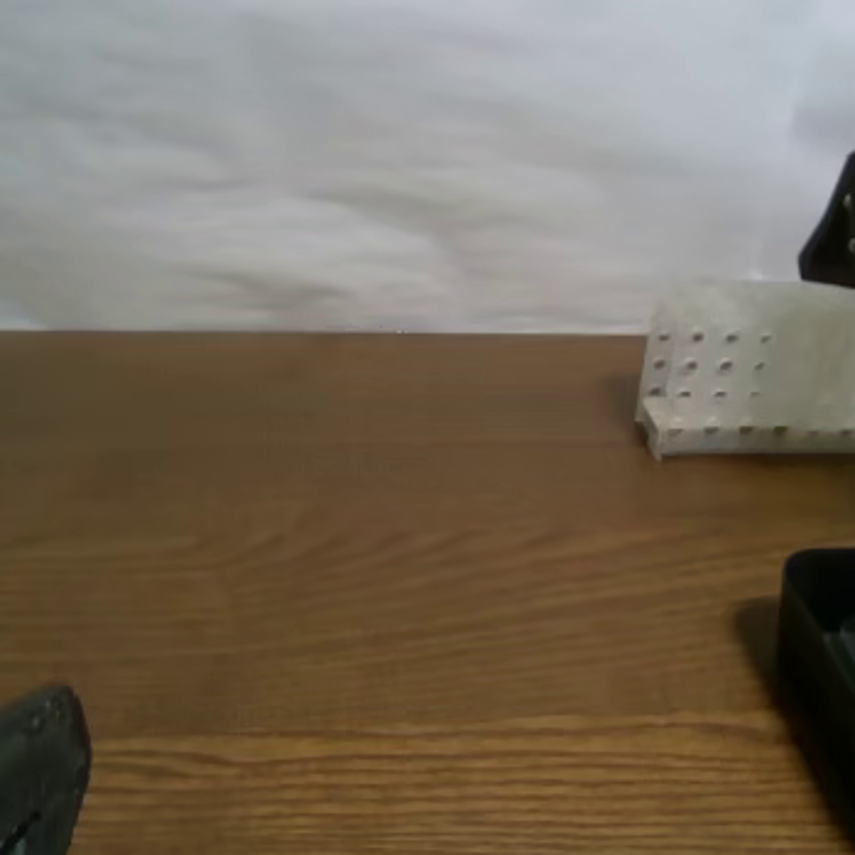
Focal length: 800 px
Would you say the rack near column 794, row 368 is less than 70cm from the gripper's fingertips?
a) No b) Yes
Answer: b)
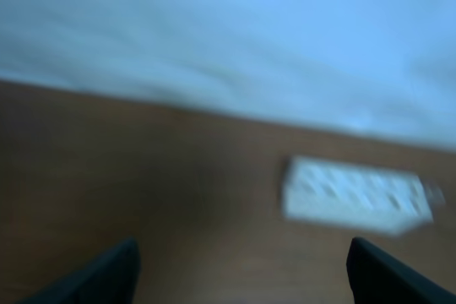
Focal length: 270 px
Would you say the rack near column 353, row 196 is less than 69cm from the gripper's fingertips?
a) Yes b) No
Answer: a)
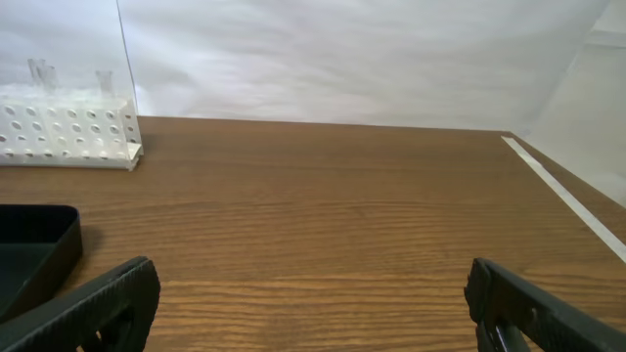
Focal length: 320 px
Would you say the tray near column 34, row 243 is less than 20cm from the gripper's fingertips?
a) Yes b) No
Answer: b)
